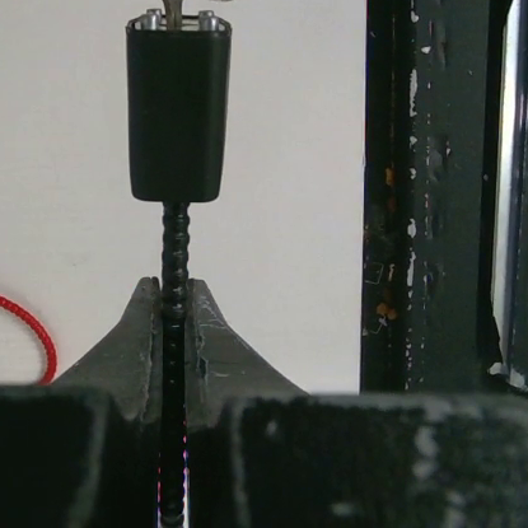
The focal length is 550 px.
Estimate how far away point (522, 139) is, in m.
0.292
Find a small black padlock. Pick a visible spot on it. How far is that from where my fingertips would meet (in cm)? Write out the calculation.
Where the fingertips would meet: at (175, 289), depth ≈ 14.9 cm
Small black padlock: at (178, 57), depth ≈ 9.2 cm
Forward = object depth - fingertip depth = 9.2 - 14.9 = -5.7 cm
Right of the fingertips ≈ 0.1 cm
Down from the fingertips ≈ -4.6 cm
Total distance = √(forward² + right² + down²) = √((-5.7)² + 0.1² + (-4.6)²) = 7.3 cm
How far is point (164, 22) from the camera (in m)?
0.093
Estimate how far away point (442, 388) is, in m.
0.321
